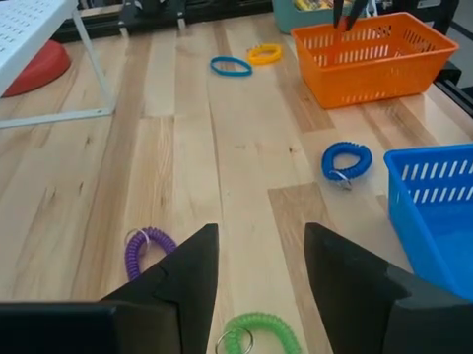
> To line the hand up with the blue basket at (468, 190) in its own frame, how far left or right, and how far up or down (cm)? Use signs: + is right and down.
[17.1, 3.6]
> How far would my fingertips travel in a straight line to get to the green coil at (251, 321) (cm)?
12.5
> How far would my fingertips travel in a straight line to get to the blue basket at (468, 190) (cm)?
21.9
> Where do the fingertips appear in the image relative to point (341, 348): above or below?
above
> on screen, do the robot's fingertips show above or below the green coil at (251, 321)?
above
